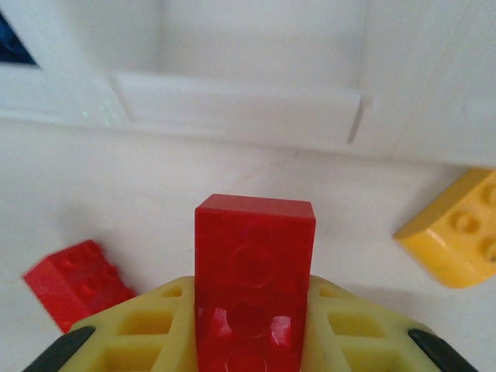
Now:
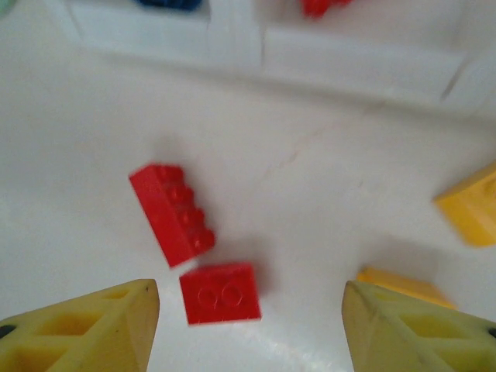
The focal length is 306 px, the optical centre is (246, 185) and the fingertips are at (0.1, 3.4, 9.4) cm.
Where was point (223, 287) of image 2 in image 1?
out of view
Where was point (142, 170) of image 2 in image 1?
[38, 265]
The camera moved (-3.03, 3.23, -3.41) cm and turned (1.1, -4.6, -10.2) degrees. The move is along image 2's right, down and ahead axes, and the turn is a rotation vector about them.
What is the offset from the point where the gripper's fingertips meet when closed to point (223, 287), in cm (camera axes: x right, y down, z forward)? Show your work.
Same point in image 1: out of view, so can't triangulate
Estimated depth ~ 18.5 cm
Right of the camera = (x - centre x) * depth / focal length = (223 - 246) * 18.5 / 306 = -1.4 cm
Down from the camera = (y - centre y) * depth / focal length = (287 - 185) * 18.5 / 306 = 6.2 cm
Offset = (right, down, depth) - fingertips = (-1.4, 6.2, 18.5) - (0.1, 3.4, 9.4) = (-1.5, 2.8, 9.1) cm
If I closed now, would that point be between the fingertips? no
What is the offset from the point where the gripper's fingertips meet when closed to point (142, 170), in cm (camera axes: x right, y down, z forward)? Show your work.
Same point in image 1: (38, 265)
Lens distortion: small
Without the rotation = (38, 265) rotated by (-1.1, 4.6, 10.2) degrees = (61, 233)
Parallax in x = 61 - 142 = -81 px
Pixels from centre = 61 - 246 = -185 px
Depth = (focal length * move right - pixels from centre * move ahead) / parallax = (306 * (-3.03) - (-185) * (-3.41)) / (-81) = (-927.18 - 630.85) / (-81) = -1558.03 / (-81) = 19.2 cm
Right of the camera = (x - centre x) * depth / focal length = (142 - 246) * 19.2 / 306 = -6.5 cm
Down from the camera = (y - centre y) * depth / focal length = (170 - 185) * 19.2 / 306 = -0.9 cm
Offset = (right, down, depth) - fingertips = (-6.5, -0.9, 19.2) - (0.1, 3.4, 9.4) = (-6.6, -4.3, 9.8) cm
If I closed now, would that point be between the fingertips? no
